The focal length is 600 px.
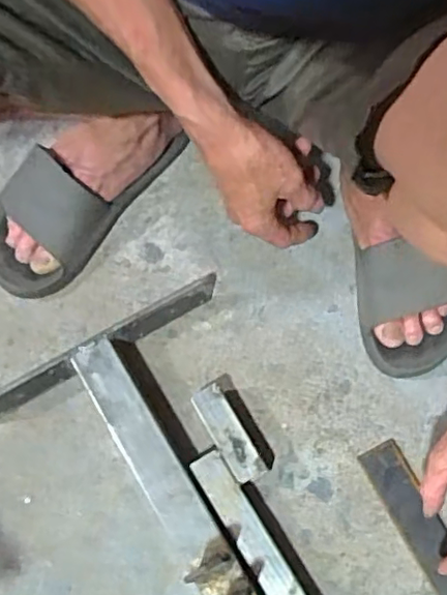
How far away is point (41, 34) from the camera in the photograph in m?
0.455

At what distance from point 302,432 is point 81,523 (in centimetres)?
22.4

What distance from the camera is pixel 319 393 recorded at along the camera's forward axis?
57.2 cm

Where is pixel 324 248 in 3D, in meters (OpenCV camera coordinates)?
(0.107, -0.048, 0.633)

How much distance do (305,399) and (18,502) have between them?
0.945ft

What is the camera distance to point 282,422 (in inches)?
22.20

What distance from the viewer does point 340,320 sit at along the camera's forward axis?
1.970 ft

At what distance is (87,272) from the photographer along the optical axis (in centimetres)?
65.3

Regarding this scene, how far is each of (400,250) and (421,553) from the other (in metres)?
0.283

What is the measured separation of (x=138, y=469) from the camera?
521 mm

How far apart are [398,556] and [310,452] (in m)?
0.126

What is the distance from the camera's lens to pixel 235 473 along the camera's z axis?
1.708 feet

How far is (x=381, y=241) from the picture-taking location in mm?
575

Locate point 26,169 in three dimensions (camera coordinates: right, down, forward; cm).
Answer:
(-18.5, -11.6, 64.5)

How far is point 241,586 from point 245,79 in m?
0.407

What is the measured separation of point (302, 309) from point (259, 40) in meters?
0.248

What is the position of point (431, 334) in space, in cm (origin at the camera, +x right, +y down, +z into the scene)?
(20.2, 3.6, 56.0)

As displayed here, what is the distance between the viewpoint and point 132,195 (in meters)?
0.673
